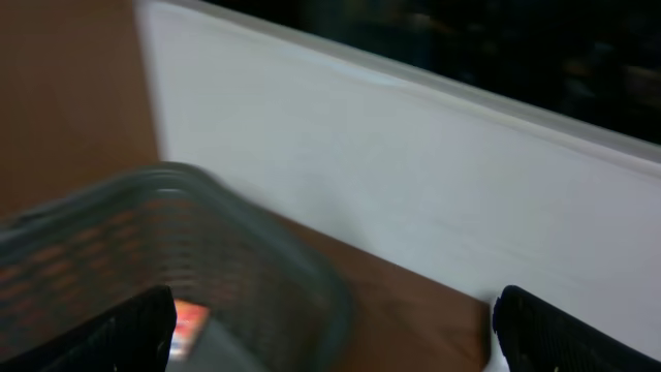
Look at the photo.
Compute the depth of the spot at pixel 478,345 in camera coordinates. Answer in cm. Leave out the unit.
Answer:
58.8
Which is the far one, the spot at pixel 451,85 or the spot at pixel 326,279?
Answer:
spot at pixel 451,85
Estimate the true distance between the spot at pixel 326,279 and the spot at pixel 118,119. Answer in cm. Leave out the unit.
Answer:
61.1
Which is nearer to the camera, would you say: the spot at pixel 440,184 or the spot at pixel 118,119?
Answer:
spot at pixel 440,184
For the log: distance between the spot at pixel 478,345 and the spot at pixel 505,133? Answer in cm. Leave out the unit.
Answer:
37.4
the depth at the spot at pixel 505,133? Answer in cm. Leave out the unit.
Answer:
47.5
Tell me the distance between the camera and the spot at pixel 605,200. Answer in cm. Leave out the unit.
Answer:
46.7
